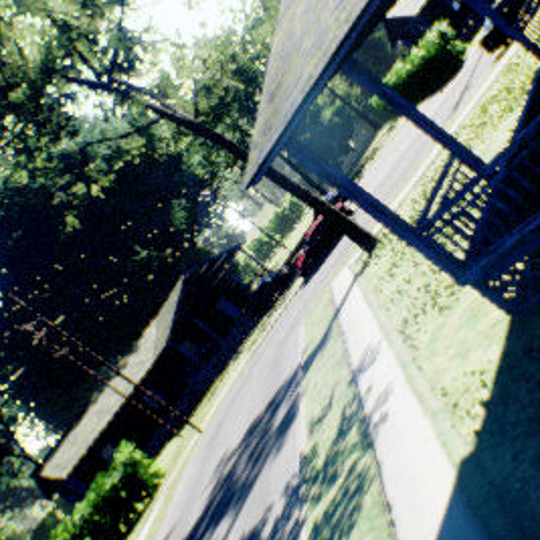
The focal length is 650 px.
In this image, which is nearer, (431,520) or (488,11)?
(431,520)

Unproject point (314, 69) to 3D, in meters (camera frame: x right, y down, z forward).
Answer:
(0.58, -2.51, 7.86)

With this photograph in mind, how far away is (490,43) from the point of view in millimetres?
27585

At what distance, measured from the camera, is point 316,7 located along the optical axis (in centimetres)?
897

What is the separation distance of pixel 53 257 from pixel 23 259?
375 centimetres

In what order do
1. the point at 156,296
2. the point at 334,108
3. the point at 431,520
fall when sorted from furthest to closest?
1. the point at 334,108
2. the point at 156,296
3. the point at 431,520

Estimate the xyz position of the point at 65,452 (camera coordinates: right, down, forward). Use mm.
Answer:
(-14689, 13138, 50517)

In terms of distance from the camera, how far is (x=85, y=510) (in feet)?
120

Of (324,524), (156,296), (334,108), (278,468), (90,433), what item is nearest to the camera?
(324,524)

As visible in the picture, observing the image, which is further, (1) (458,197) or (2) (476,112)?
(2) (476,112)

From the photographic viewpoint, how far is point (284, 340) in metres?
30.2

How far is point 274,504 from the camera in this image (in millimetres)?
14981

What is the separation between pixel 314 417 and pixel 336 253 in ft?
60.7

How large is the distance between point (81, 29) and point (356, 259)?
13.2 meters

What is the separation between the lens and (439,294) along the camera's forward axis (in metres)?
13.7

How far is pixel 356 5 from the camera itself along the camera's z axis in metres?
6.98

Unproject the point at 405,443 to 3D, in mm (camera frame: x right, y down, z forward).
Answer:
(2168, 2685, 10195)

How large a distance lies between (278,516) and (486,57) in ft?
86.6

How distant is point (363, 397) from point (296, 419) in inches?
196

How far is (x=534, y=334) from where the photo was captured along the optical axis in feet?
28.8

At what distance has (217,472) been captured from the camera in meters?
23.8

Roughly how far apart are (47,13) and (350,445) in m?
15.7

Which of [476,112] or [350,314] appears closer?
[350,314]
